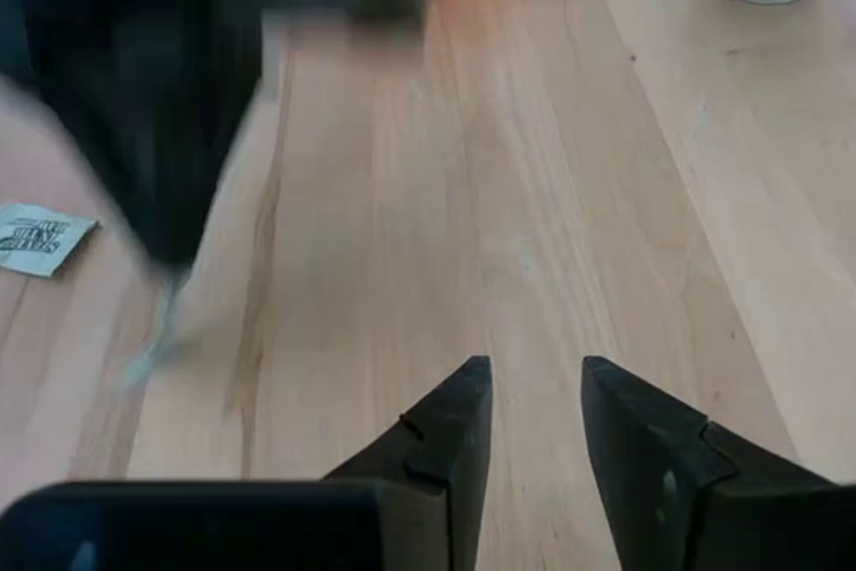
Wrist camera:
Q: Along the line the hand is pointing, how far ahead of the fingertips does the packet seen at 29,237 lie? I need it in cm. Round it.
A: It's 15 cm.
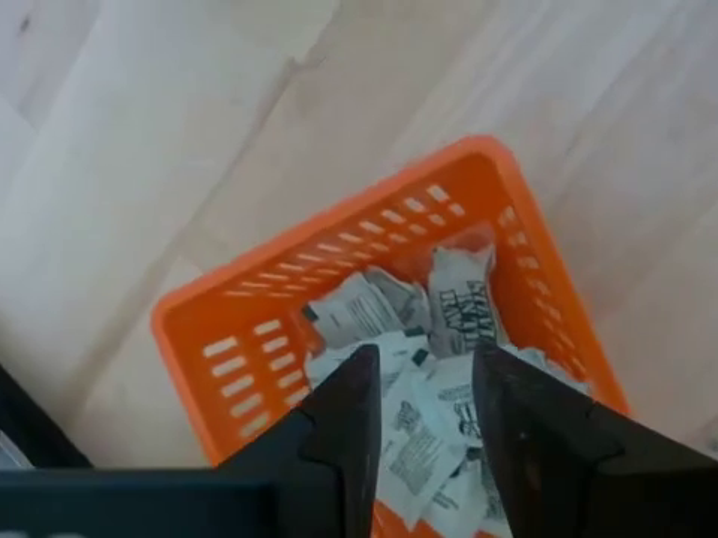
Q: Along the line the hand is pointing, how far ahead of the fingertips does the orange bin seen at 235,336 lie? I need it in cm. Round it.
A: It's 5 cm.
